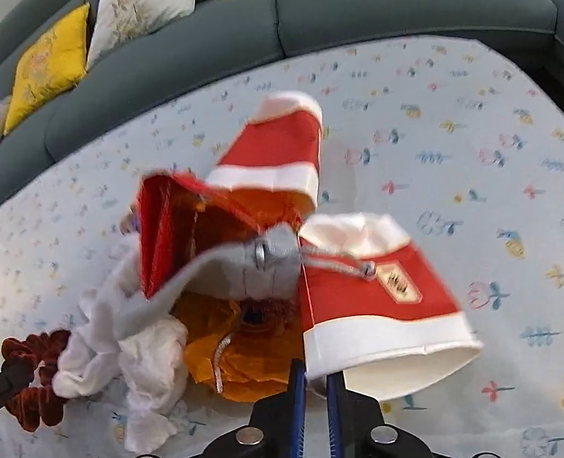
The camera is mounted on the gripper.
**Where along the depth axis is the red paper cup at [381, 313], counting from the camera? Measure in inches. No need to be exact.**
5 in

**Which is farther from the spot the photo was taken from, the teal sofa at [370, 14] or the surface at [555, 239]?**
the teal sofa at [370, 14]

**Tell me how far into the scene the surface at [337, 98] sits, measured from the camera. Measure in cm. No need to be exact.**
29 cm

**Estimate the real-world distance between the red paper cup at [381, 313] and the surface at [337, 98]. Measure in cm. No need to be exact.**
23 cm

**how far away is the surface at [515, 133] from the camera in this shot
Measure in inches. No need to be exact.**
8 in

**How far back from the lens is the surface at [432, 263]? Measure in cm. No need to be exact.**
18 cm

